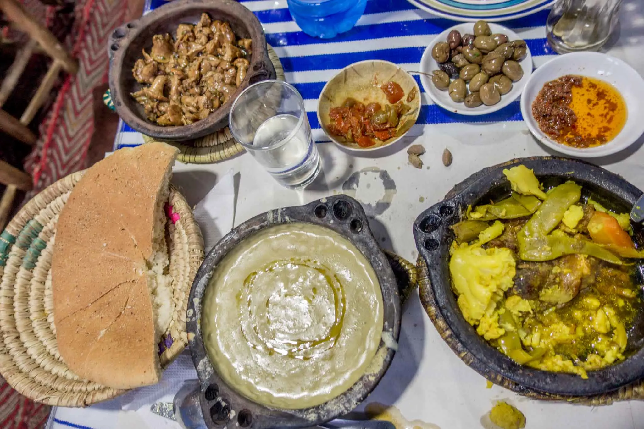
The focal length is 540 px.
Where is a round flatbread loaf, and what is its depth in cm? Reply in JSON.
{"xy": [115, 267], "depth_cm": 50.2}
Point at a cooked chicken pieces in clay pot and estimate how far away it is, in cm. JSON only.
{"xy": [191, 71], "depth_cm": 58.9}
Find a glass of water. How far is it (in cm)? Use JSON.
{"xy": [275, 132], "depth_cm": 54.7}
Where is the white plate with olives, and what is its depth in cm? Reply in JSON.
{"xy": [476, 68], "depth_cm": 52.7}
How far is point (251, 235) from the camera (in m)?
0.459
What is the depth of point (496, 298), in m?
0.434
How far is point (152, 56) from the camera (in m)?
0.598
